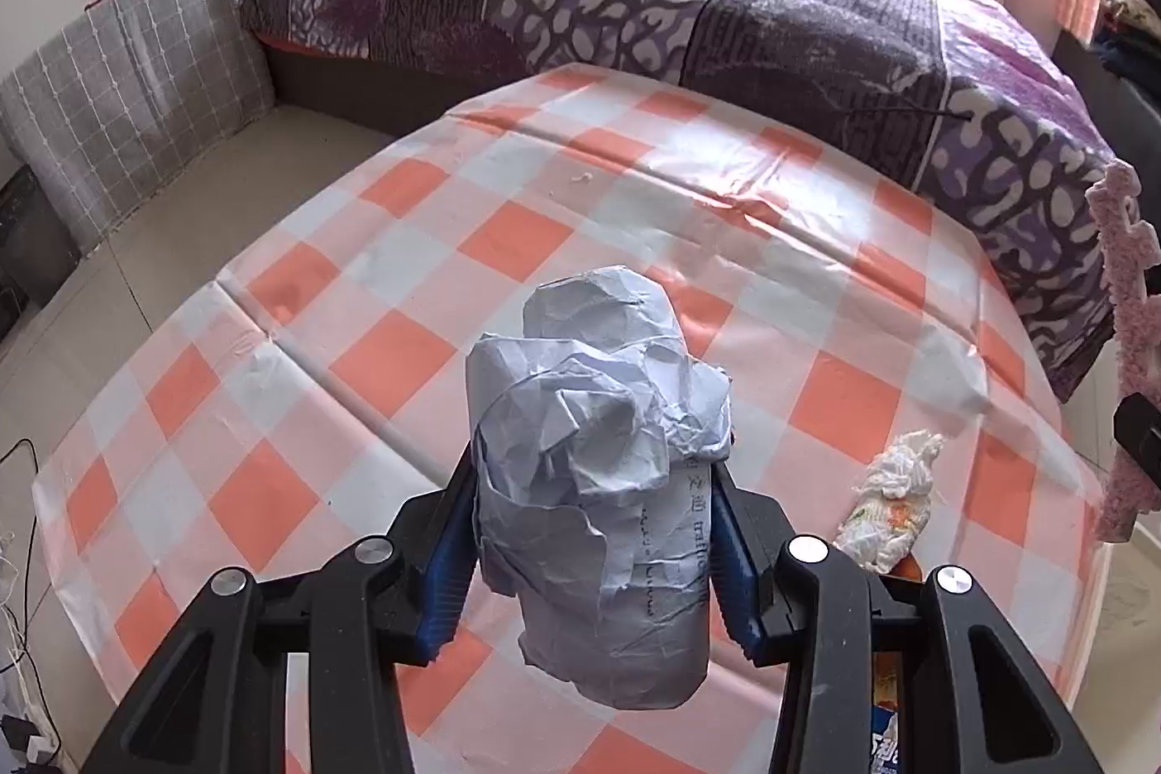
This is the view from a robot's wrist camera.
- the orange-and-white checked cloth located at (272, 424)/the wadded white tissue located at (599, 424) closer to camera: the wadded white tissue
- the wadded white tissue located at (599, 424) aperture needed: 4.1 centimetres
